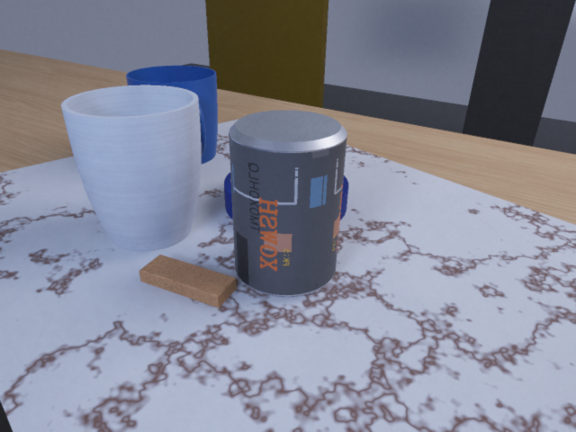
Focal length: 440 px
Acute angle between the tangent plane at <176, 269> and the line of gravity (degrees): 90 degrees
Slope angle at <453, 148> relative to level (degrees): 0 degrees
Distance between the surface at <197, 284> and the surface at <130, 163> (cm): 9.3 centimeters
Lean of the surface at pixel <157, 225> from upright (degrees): 13 degrees
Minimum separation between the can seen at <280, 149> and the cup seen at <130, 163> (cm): 4.1 centimeters
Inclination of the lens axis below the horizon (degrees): 29 degrees
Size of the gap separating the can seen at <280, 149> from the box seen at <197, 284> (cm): 0.5 centimeters
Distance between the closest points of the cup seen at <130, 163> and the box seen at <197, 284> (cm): 1.8 centimeters
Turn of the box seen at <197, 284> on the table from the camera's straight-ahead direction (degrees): 66 degrees
